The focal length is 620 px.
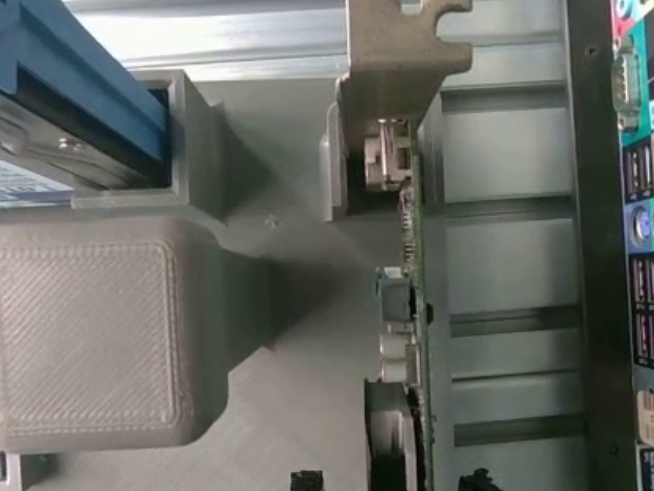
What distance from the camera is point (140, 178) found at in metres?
0.17

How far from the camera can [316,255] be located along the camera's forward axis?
0.708 feet

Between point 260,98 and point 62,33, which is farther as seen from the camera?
point 260,98

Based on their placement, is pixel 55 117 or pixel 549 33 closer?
pixel 55 117

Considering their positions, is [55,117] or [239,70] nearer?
[55,117]

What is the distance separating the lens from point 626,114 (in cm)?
19.4

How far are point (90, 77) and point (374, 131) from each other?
0.06m

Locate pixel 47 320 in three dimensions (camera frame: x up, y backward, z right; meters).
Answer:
(-0.009, -0.076, -0.033)

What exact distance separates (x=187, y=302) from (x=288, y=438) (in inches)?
5.85

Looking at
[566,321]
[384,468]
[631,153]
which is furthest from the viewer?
[566,321]

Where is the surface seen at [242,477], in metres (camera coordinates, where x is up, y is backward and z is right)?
(-0.081, -0.212, -0.029)

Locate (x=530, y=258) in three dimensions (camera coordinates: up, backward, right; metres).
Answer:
(-0.005, -0.218, 0.073)

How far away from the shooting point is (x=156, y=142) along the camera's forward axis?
0.574 ft

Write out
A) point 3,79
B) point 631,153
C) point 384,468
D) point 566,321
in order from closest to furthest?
point 3,79 → point 384,468 → point 631,153 → point 566,321

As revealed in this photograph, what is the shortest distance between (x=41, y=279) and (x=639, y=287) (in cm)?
17.7

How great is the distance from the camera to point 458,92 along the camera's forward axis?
0.22 meters

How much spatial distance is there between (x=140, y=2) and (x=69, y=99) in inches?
4.81

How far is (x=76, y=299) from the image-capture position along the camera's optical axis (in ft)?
0.25

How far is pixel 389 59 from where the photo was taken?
96 mm

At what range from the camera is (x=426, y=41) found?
9.6 centimetres

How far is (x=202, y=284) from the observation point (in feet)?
0.26

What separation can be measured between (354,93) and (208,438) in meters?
0.15
